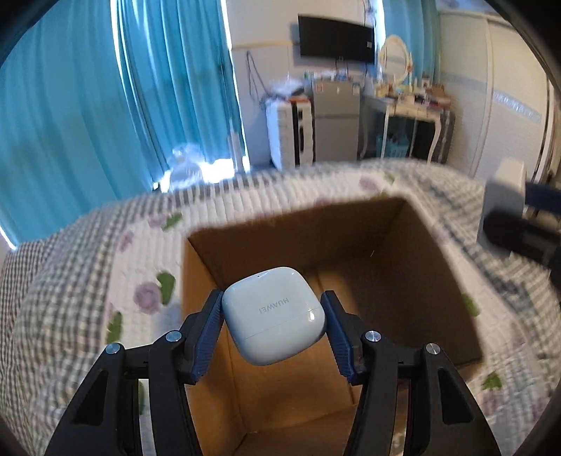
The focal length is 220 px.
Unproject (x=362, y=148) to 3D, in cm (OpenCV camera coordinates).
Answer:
(88.1, -90.1, 185.7)

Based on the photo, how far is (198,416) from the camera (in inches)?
3.57

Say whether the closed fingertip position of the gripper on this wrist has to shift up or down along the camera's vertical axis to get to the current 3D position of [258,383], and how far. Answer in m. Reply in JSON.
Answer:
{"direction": "down", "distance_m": 0.111}

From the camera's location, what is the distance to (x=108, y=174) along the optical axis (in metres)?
1.031

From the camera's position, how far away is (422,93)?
1330 mm

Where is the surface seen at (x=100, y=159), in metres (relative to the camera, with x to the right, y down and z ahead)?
(-1.053, -0.495, 0.939)

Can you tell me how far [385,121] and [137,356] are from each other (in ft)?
6.313

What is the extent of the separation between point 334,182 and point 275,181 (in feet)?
0.346

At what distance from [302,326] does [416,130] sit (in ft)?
8.387

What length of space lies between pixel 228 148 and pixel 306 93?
36.22 inches

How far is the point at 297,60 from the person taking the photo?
1.337 m

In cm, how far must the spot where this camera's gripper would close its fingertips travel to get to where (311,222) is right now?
8.3

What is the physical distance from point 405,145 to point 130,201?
7.034 ft

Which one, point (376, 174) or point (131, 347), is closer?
point (131, 347)

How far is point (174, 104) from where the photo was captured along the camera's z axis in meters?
1.482

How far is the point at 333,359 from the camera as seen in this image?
197mm

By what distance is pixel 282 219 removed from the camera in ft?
0.583

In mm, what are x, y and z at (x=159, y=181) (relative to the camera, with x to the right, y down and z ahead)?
(-1098, -564, 1833)

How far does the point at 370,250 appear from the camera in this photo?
254 millimetres

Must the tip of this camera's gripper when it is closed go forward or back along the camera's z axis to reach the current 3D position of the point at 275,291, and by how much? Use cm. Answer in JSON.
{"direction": "back", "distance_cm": 3.3}

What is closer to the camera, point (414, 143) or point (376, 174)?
point (376, 174)

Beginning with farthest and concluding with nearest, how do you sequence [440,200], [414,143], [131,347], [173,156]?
[414,143] → [173,156] → [440,200] → [131,347]

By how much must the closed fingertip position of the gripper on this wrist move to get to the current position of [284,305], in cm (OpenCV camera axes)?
(0.6, -0.6, -3.8)

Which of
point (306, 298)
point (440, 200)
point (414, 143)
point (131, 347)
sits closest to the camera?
point (306, 298)

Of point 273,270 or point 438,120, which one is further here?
point 438,120

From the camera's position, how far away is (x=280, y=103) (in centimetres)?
130.2

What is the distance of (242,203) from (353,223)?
19.2 cm
